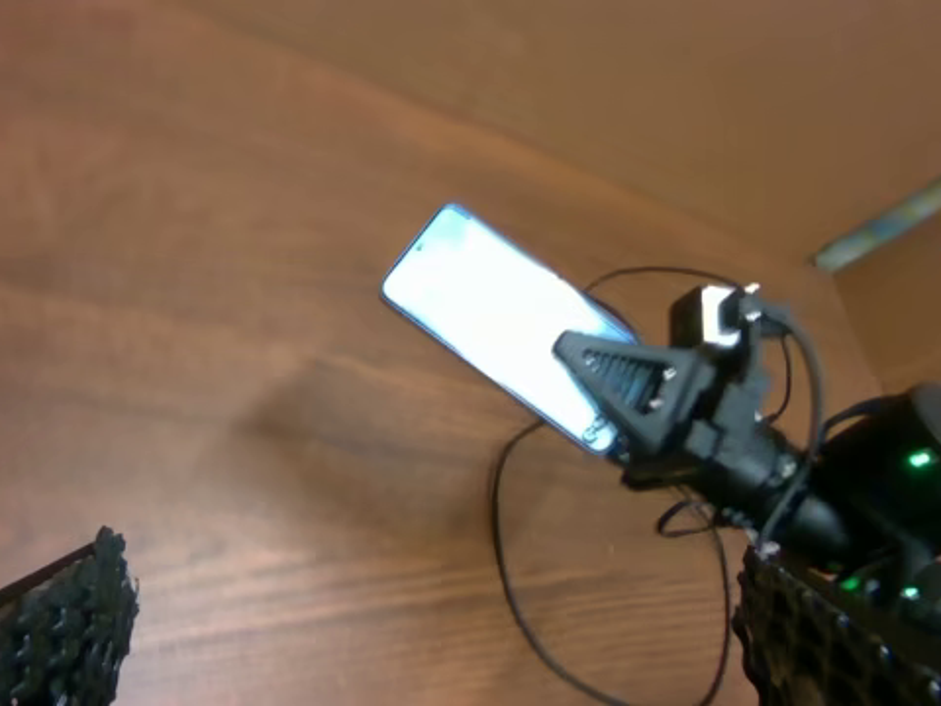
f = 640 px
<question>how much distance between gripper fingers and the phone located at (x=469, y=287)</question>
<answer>It's 27.8 cm.</answer>
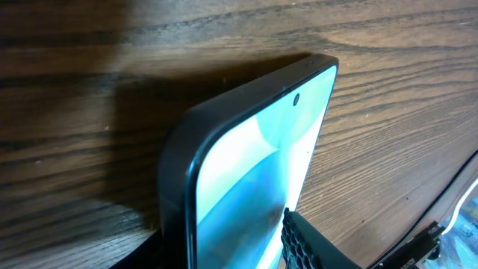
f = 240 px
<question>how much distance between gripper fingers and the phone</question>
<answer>It's 4.6 cm.</answer>
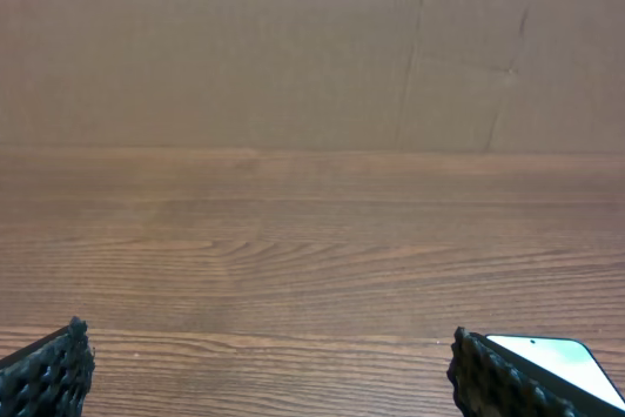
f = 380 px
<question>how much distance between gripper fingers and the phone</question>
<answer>It's 28.4 cm.</answer>
